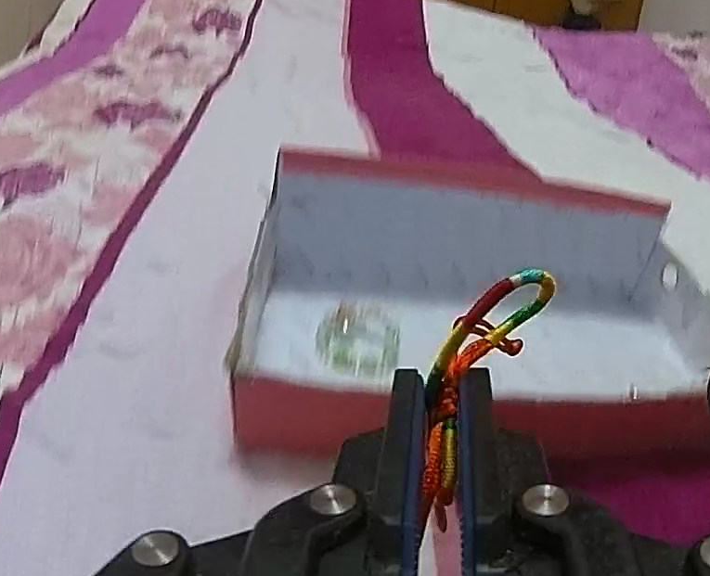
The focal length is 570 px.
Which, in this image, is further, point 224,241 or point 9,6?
point 9,6

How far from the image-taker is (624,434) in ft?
0.798

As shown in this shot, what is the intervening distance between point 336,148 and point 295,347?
0.321 meters

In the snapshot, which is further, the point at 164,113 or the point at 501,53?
the point at 501,53

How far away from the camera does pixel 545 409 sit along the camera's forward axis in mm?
227

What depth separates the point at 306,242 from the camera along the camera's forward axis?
1.210 ft

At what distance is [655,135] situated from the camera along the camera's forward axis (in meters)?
0.832

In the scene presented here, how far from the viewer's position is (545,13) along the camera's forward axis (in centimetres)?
243.9

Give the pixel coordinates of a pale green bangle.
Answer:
[357,340]

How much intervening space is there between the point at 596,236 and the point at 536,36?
1048 millimetres

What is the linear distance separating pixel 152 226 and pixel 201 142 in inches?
7.54

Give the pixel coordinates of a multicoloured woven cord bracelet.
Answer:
(510,308)

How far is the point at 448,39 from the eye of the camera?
115.0 cm

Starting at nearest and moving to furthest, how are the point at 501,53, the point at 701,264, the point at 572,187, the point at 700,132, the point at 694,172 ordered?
the point at 572,187
the point at 701,264
the point at 694,172
the point at 700,132
the point at 501,53

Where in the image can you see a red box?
(355, 415)

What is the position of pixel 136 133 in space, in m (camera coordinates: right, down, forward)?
(-0.231, -0.155, 0.548)

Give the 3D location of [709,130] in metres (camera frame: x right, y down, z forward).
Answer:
(0.715, -0.317, 0.964)

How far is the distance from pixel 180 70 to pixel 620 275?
70.9cm

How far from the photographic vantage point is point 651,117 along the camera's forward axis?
98.5 cm

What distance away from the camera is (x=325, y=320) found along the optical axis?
0.334 meters
